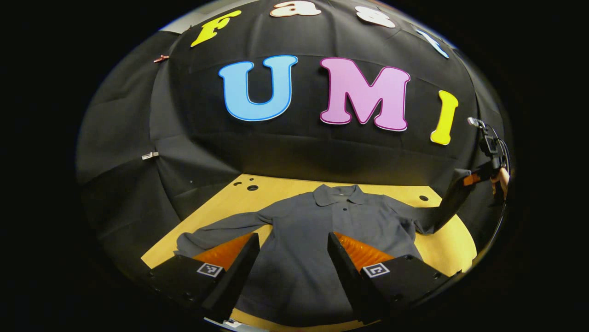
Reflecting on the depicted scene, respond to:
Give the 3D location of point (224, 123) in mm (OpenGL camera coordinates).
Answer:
(-320, 237, -597)

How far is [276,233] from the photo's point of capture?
38.4 cm

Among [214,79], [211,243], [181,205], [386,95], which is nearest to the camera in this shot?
[211,243]

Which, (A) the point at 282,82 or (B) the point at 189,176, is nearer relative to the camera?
(A) the point at 282,82

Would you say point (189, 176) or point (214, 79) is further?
point (189, 176)

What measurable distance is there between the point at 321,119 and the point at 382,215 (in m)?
0.46

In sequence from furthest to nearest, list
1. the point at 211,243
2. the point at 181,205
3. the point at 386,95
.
the point at 181,205, the point at 386,95, the point at 211,243

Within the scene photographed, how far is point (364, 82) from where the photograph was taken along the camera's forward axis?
1.320ft

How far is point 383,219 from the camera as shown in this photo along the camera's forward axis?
41.4 centimetres

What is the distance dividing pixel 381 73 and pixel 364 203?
589 millimetres

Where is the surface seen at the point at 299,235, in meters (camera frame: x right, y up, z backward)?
(0.014, -0.210, -0.371)

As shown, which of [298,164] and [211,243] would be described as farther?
[298,164]

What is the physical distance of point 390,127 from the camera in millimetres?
471

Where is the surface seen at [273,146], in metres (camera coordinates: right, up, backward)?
(-0.093, 0.114, -0.638)

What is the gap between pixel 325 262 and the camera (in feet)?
0.91

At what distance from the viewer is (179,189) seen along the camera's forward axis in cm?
63.7

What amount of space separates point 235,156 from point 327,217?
544 millimetres

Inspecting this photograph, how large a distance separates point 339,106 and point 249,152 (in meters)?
0.47

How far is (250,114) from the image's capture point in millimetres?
551

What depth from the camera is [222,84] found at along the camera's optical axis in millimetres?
485

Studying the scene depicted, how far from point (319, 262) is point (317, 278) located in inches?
2.10

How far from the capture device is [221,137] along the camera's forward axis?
25.34 inches

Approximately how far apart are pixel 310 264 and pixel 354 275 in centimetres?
26.7
